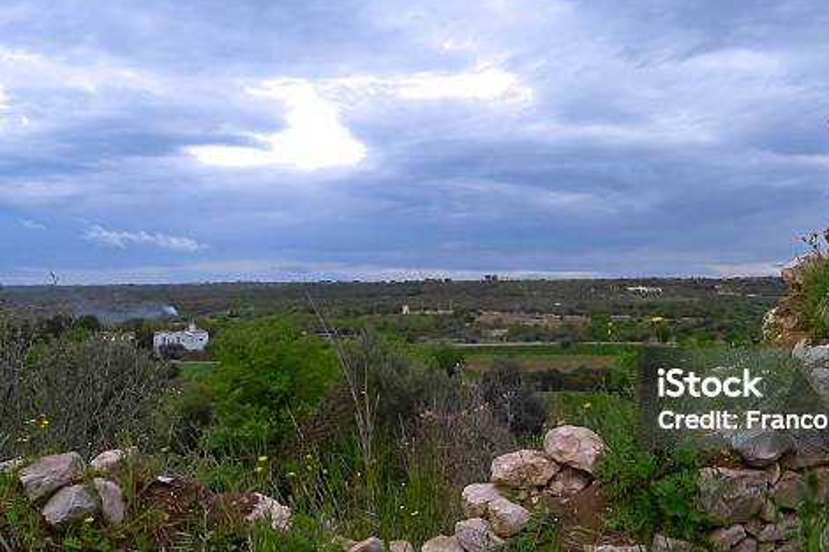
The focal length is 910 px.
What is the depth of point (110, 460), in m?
4.578
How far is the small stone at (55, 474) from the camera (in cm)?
439.1
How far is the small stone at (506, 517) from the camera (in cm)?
462.1
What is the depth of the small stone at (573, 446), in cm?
493.0
